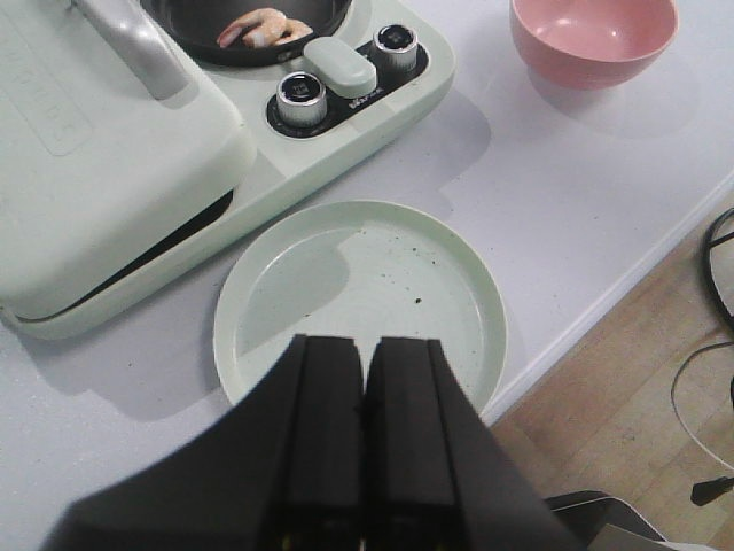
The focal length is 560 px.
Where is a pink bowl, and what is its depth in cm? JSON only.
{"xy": [587, 45], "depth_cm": 50.3}
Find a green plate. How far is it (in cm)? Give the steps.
Pixel: (362, 270)
Opposite edges: (219, 299), (503, 308)
Apparent size = sqrt((503 - 219)^2 + (308 - 299)^2) = 284 px
True size: about 18.5 cm
Depth = focal length * true size / apparent size = 560 * 18.5 / 284 = 36.5 cm
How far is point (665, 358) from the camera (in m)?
1.180
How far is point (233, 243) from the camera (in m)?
0.405
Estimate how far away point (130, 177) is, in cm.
30.0
